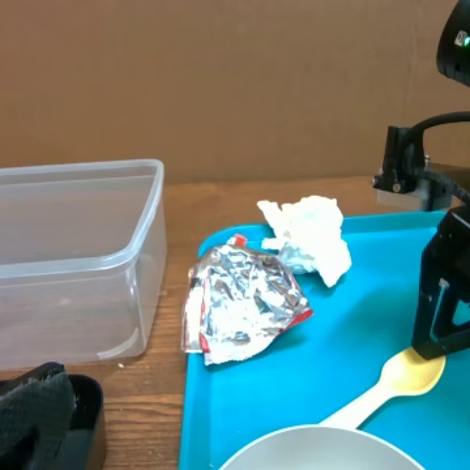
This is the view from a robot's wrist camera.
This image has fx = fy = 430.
**How wide must the gripper open to fit around the crinkled silver-and-red foil wrapper seen at (244,306)? Tell me briefly.**
92 mm, roughly.

**Compute the depth of the crinkled silver-and-red foil wrapper seen at (244,306) in camera coordinates. Tell me briefly.**
Roughly 315 mm from the viewpoint.

